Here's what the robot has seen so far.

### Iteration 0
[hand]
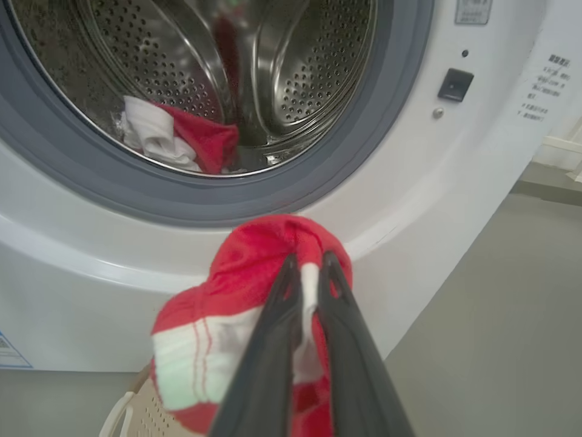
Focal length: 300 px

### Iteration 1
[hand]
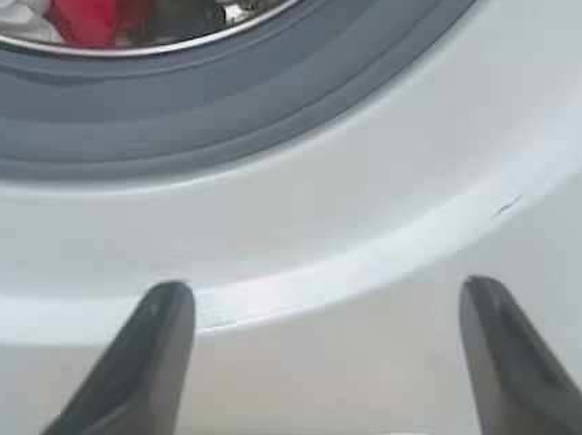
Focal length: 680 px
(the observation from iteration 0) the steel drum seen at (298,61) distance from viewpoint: 0.48 m
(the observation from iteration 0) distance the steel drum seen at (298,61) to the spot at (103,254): 0.40 m
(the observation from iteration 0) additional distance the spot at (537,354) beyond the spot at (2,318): 0.25 m
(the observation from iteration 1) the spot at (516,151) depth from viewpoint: 0.26 m
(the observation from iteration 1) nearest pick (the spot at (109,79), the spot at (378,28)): The spot at (378,28)
